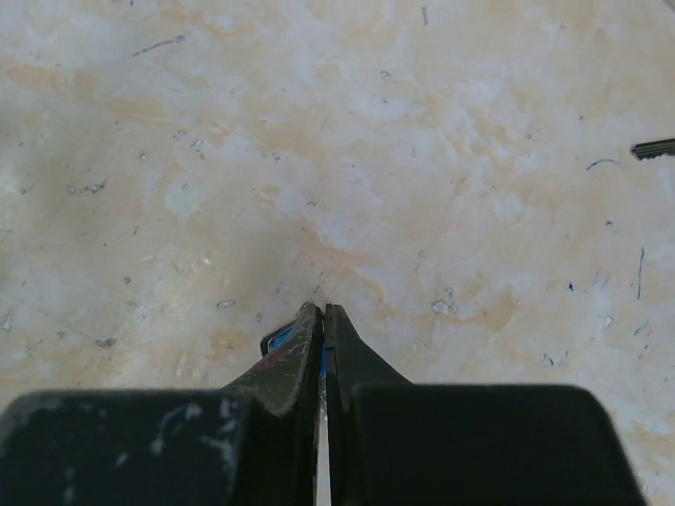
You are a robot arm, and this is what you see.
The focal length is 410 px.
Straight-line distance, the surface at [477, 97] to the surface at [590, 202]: seven centimetres.
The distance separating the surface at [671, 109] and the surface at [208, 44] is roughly twenty-one centimetres.
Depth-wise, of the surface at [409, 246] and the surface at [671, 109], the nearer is the surface at [409, 246].
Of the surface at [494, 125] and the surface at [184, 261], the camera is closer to the surface at [184, 261].
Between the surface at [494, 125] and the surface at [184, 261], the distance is fourteen centimetres.
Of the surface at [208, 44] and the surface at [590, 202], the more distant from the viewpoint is the surface at [590, 202].
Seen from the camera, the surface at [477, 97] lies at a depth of seventeen centimetres.
